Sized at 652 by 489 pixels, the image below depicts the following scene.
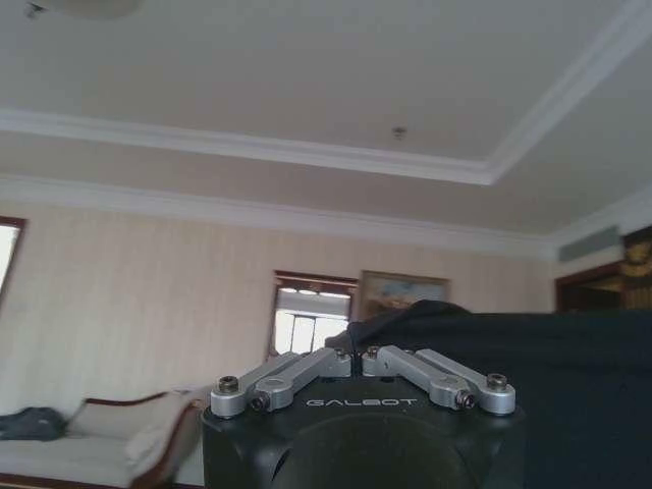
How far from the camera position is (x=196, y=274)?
11.316ft

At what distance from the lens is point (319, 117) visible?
237.4 cm

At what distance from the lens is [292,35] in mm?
1776

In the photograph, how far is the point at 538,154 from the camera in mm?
2297

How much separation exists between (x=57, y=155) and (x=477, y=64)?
2969 millimetres

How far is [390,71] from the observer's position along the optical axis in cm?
193.6

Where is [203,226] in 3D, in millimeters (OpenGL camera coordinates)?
(-1103, 190, -3552)

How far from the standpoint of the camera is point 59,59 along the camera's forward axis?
2107mm

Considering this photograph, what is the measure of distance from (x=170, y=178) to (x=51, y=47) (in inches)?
51.32

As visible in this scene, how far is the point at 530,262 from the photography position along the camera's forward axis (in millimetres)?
3567

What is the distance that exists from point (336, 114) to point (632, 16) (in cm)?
136.3

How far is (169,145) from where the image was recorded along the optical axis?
2692mm

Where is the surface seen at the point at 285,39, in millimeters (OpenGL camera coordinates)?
(-190, 943, -1807)

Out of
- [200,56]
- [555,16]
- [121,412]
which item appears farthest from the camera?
[121,412]

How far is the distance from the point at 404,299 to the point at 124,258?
2439mm

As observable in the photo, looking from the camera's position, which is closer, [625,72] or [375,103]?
[625,72]

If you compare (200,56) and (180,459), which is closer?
(200,56)

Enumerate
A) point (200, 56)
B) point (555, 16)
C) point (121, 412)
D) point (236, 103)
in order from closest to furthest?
point (555, 16) < point (200, 56) < point (236, 103) < point (121, 412)

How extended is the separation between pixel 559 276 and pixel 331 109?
2491 mm

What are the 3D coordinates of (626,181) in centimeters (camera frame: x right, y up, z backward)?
(186.1, 41.3, -249.1)

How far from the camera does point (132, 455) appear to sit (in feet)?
8.47

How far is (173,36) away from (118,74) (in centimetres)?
53.1
